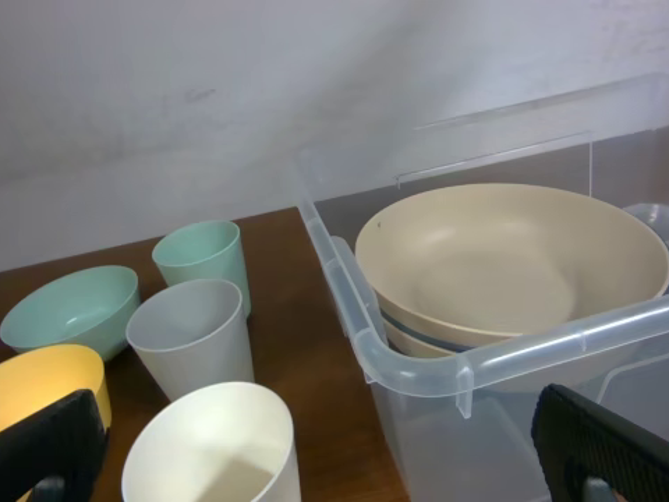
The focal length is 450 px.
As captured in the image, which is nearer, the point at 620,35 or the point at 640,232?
the point at 640,232

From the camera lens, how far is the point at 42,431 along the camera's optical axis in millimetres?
74

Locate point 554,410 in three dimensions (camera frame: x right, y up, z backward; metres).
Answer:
(0.043, -0.031, -0.089)

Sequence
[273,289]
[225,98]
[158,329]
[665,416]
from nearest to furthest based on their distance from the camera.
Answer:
[665,416] → [158,329] → [273,289] → [225,98]

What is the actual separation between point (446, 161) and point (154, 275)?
13.71 inches

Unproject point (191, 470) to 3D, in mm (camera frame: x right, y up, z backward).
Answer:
(-77, -118, -239)

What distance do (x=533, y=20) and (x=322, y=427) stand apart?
1.855 ft

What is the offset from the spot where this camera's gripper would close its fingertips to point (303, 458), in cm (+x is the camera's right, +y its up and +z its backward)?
(-1.7, -9.9, -19.3)

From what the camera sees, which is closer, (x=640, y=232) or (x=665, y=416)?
(x=665, y=416)

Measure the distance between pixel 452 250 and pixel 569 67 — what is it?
1.296 feet

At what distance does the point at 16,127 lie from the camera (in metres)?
0.53

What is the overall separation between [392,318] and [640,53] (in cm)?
60.2

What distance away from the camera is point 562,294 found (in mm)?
354

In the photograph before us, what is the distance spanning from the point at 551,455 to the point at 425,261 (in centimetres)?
30.6

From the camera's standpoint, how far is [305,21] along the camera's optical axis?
535 millimetres

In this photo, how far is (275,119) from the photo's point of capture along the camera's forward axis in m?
0.58

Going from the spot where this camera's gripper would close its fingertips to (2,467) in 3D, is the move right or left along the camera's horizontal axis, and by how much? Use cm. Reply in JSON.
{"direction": "left", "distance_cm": 4.6}

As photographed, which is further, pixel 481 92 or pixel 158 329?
pixel 481 92

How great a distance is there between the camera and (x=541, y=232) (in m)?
0.39

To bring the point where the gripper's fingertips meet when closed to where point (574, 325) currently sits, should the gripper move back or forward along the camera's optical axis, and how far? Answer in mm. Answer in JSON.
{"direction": "forward", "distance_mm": 69}

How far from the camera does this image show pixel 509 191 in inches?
15.72

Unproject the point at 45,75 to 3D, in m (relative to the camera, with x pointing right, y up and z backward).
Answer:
(-0.333, 0.202, -0.509)

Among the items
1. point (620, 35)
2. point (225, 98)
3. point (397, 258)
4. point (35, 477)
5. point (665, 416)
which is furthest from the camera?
point (620, 35)

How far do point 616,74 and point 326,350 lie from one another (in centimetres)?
58.1

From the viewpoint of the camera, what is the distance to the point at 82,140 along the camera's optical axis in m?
0.55

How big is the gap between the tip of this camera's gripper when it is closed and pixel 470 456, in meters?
0.14

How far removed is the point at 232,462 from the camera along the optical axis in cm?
25.0
